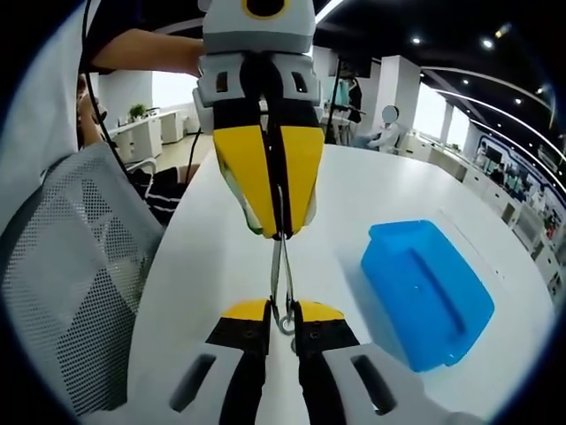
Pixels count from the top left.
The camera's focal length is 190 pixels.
Input: Work out whether the surface at (249, 293) or the surface at (407, 154) is the more distant one.
Output: the surface at (407, 154)
Input: What distance separates the surface at (418, 156) from the camera?
Output: about 246.6 centimetres
Input: the depth at the surface at (410, 177)?
Output: about 51.8 centimetres
